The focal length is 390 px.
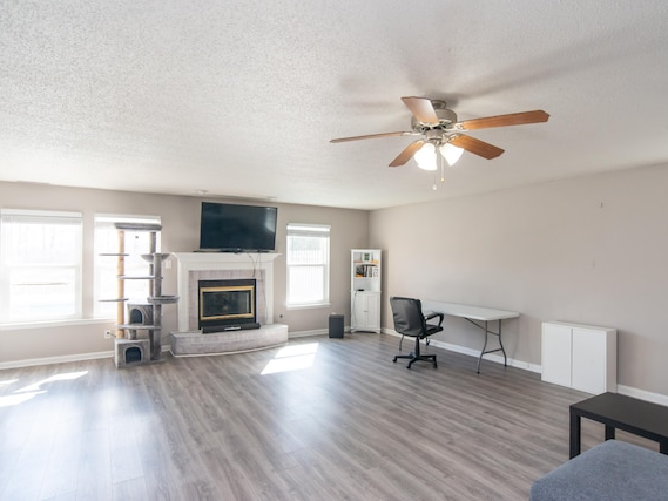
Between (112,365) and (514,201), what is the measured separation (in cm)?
584

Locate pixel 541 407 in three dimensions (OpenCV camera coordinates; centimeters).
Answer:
(203, 154, 391)

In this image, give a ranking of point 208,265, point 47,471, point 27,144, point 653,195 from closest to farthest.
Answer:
point 47,471 → point 27,144 → point 653,195 → point 208,265

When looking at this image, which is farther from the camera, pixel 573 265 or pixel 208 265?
pixel 208 265

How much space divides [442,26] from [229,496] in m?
2.78

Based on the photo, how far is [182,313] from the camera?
6.00 m

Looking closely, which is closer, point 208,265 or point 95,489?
point 95,489

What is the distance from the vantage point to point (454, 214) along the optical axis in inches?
247

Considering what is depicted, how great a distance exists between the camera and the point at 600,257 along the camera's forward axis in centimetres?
450

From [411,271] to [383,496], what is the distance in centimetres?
491

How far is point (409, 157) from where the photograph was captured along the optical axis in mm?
2814

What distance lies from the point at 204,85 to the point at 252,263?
4.65 metres

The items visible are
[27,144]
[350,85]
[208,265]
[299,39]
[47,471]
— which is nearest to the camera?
[299,39]

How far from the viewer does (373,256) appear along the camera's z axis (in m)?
7.67

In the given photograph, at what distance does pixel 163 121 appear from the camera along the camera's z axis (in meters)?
2.74

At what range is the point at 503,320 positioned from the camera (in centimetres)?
554

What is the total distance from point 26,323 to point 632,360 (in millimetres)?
7219

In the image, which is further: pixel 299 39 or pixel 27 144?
pixel 27 144

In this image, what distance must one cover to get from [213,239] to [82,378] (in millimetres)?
2524

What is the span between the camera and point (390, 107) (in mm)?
2514

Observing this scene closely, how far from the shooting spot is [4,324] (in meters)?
4.91

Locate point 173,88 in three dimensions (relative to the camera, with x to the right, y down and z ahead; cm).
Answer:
(-92, -92, 220)

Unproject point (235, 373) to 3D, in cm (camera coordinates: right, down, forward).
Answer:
(-124, 154, 488)
